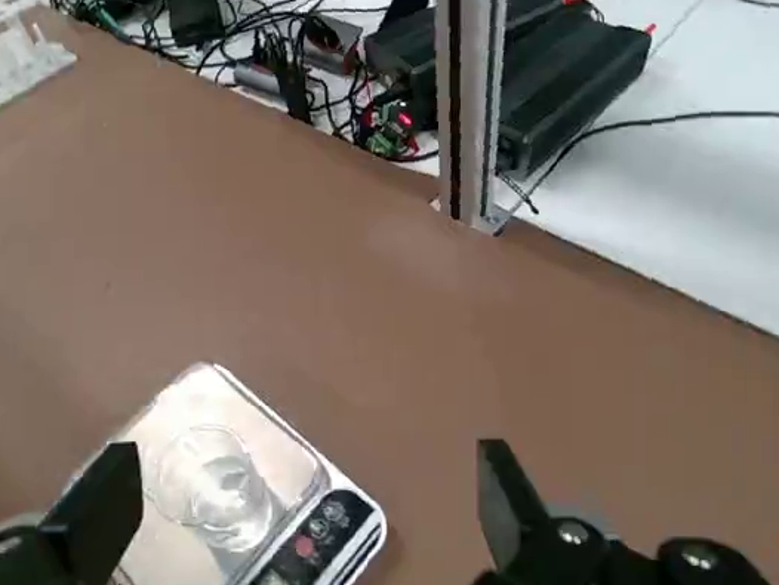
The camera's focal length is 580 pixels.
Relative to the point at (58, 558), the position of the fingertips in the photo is higher.
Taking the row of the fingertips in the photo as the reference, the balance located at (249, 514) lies below it.
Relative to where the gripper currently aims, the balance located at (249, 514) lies 2.2 inches left and 6.0 inches down.
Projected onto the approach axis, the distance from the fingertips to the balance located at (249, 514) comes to 8.2 inches.
